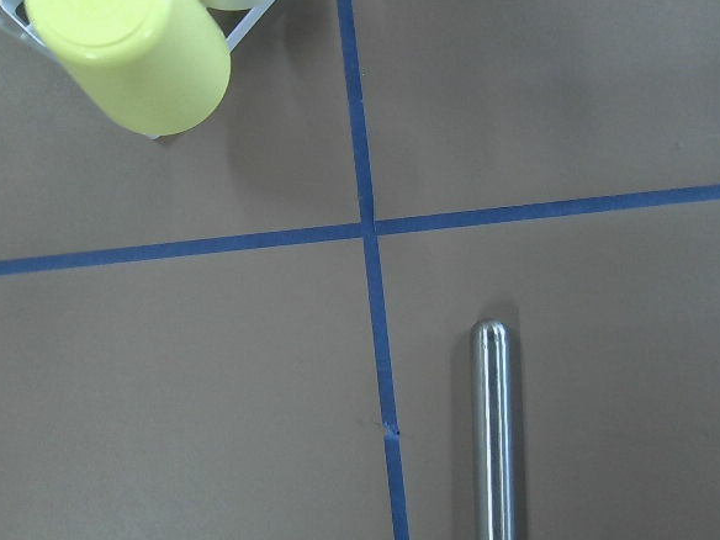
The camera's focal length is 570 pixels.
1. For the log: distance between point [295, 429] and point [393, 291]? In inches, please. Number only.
4.4
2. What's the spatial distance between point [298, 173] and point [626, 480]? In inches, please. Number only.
11.6
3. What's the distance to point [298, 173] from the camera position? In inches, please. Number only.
14.9
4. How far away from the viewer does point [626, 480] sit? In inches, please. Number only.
14.7
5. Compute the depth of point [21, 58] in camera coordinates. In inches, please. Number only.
15.0
